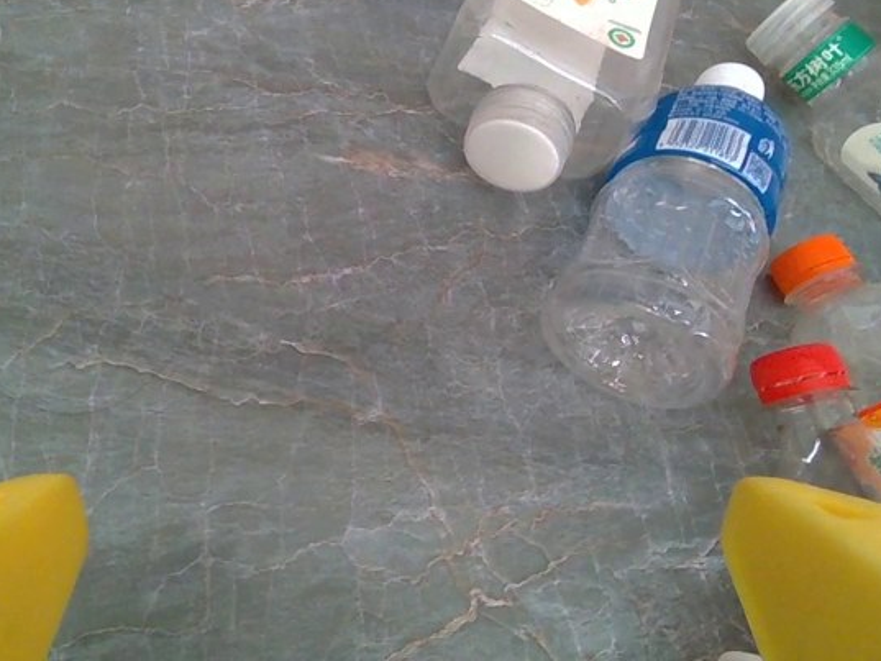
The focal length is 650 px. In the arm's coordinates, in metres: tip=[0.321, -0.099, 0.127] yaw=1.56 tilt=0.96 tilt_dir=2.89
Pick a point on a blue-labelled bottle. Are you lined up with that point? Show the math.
Blue-labelled bottle: pixel (675, 259)
Going straight down, the gripper lands at: (283, 550)
Error right in the image ≈ 0.117 m
Error up in the image ≈ 0.088 m
Image right, in the arm's axes = (cos(yaw), sin(yaw)) = (cos(1.56), sin(1.56)) = (0.011, 1.000)
Image up, in the arm's axes = (-sin(yaw), cos(yaw)) = (-1.000, 0.011)
Move = error right × image right + error up × image up = 0.117 × (0.011, 1.000) + 0.088 × (-1.000, 0.011) = (-0.087, 0.118) m
Goal = tip + move = (0.321, -0.099) + (-0.087, 0.118) = (0.234, 0.019) m
Length of the move = √((-0.087)² + 0.118²) = 0.147 m
Lined up (within 0.02 m)? 0.147 ≥ 0.02, so no
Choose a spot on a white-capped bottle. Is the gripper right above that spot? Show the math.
White-capped bottle: pixel (561, 23)
Going straight down, the gripper lands at: (283, 550)
Error right in the image ≈ 0.086 m
Error up in the image ≈ 0.187 m
Image right, in the arm's axes = (cos(yaw), sin(yaw)) = (cos(1.56), sin(1.56)) = (0.011, 1.000)
Image up, in the arm's axes = (-sin(yaw), cos(yaw)) = (-1.000, 0.011)
Move = error right × image right + error up × image up = 0.086 × (0.011, 1.000) + 0.187 × (-1.000, 0.011) = (-0.186, 0.088) m
Goal = tip + move = (0.321, -0.099) + (-0.186, 0.088) = (0.135, -0.011) m
Length of the move = √((-0.186)² + 0.088²) = 0.206 m
Lined up (within 0.02 m)? 0.206 ≥ 0.02, so no
